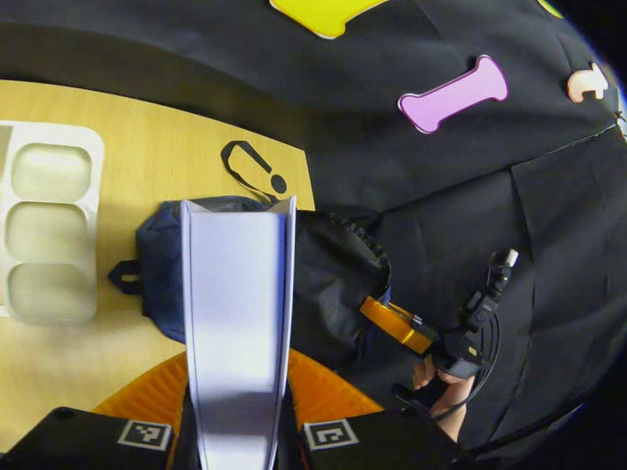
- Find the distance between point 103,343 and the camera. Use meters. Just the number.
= 0.306
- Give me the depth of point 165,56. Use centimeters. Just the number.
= 30.3
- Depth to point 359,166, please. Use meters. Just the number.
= 0.698
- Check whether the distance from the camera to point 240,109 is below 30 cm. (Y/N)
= N.
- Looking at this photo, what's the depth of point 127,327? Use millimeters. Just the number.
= 343
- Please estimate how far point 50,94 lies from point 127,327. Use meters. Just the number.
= 0.507
